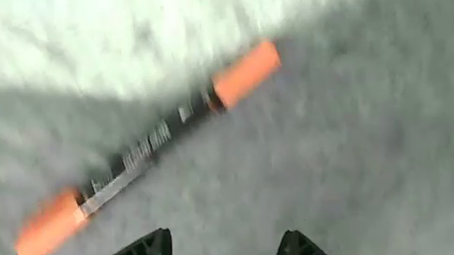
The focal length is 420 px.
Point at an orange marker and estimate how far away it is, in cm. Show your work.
Location: (147, 152)
Edge pixels: (17, 252), (275, 46)
Size in pixels = √((275 - 17)² + (252 - 46)²) = 330 px
Real size ≈ 13.9 cm
Distance from the camera = focal length · real size / size in pixels = 420 · 13.9 / 330 = 17.7 cm
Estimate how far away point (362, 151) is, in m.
0.184
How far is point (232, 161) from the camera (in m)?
0.185
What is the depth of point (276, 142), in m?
0.181
